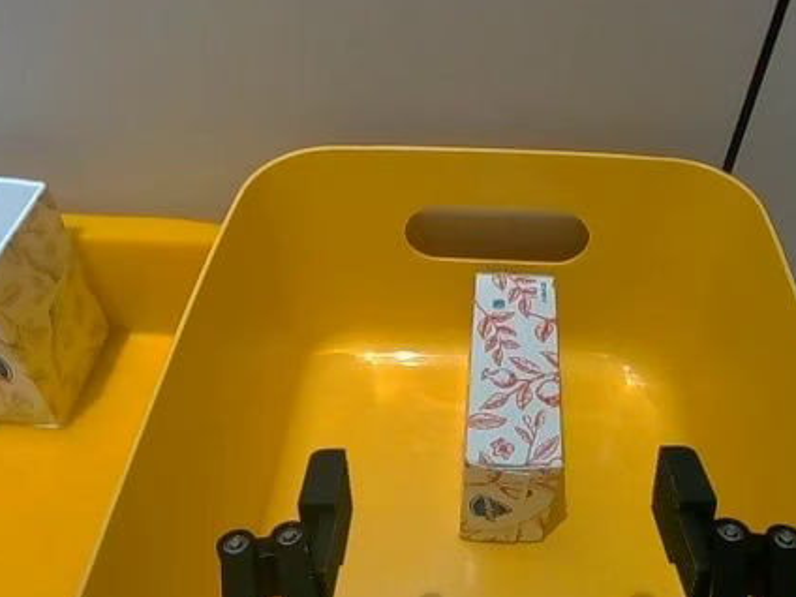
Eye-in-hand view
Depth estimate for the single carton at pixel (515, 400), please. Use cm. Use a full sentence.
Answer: Measured from the camera, the single carton at pixel (515, 400) is 28.4 centimetres away.
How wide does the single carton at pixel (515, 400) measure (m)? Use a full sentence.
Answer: To grasp the single carton at pixel (515, 400), the gripper must open about 0.036 metres.
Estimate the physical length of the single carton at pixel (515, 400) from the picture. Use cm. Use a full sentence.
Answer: Tip to tip, the single carton at pixel (515, 400) measures about 11.3 centimetres.
